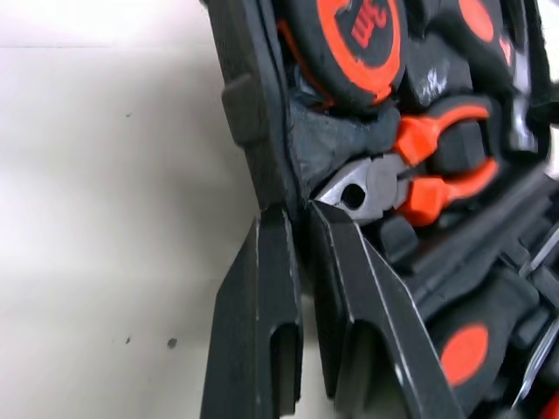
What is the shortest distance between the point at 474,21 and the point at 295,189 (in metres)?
0.116

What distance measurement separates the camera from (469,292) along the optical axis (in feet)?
0.398

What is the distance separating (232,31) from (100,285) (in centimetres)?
8.1

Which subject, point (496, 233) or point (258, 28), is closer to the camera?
point (258, 28)

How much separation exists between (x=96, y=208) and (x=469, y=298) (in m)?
0.130

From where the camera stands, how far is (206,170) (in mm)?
129

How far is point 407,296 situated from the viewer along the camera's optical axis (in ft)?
0.206

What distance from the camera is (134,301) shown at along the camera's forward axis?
104mm

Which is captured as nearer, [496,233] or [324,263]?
[324,263]

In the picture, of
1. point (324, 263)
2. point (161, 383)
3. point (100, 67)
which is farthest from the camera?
point (100, 67)

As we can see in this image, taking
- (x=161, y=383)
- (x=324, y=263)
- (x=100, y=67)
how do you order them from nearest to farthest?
(x=324, y=263) → (x=161, y=383) → (x=100, y=67)

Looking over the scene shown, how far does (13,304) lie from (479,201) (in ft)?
0.548

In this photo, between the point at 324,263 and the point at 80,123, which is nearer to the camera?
the point at 324,263

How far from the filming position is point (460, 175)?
0.473 feet

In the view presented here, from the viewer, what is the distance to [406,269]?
4.51 inches

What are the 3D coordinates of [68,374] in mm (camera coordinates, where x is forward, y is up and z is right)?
(92, -44, -57)

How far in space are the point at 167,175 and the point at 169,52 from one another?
0.061 m

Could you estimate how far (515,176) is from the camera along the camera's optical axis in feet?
0.502

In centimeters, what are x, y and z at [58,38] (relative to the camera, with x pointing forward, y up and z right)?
(13.1, 6.5, -8.5)

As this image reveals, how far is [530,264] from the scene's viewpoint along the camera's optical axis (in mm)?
139

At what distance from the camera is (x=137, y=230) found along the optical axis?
0.369 feet

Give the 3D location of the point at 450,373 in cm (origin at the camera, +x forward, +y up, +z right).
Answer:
(10.8, -5.2, 5.4)

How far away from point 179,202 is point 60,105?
55mm
